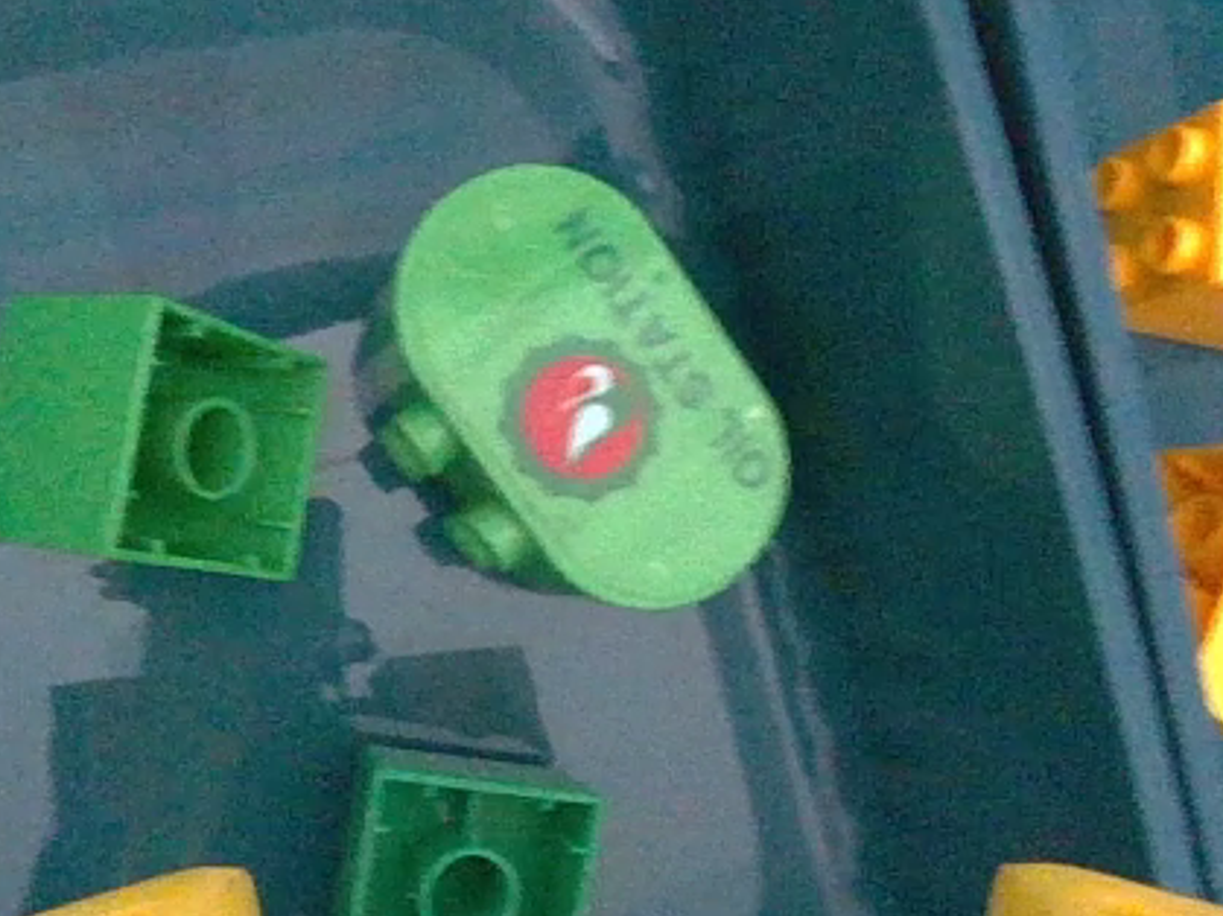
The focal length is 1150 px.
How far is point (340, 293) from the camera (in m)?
0.17
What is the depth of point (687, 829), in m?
0.18
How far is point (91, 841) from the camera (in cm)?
15.7
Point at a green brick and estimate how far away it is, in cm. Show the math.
Pixel: (147, 433)
Edge pixels: (128, 558), (168, 302)
Size in pixels = sqrt((168 - 128)**2 + (558 - 302)**2) = 259 px
Actual size ~ 3.1 cm
Distance = focal length * actual size / size in pixels = 1150 * 3.1 / 259 = 13.8 cm
